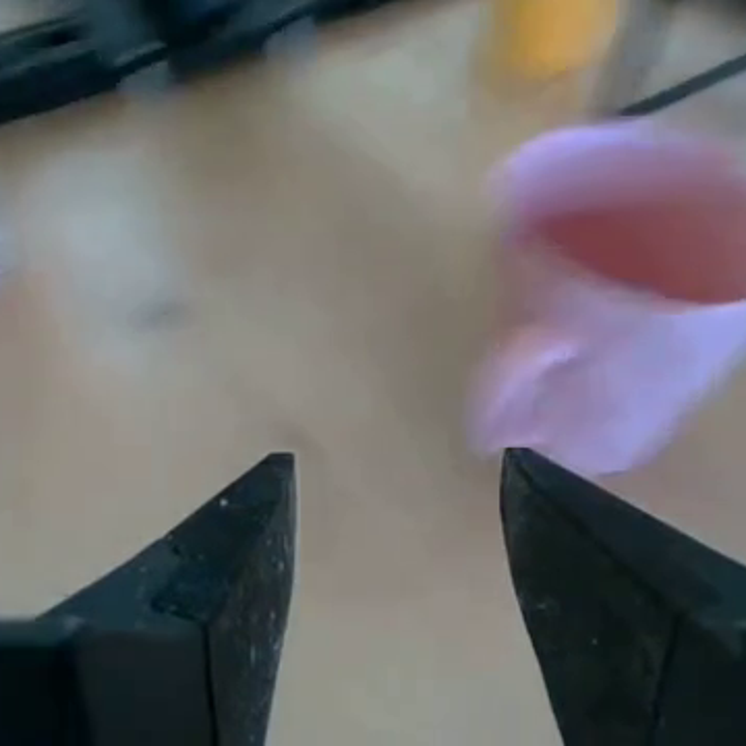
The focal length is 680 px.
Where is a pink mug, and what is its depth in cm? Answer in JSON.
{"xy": [653, 235], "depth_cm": 23.4}
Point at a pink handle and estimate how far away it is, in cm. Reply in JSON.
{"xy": [533, 351], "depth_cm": 20.8}
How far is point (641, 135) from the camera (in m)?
0.224
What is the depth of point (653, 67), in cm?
44.6
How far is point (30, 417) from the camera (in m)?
0.268
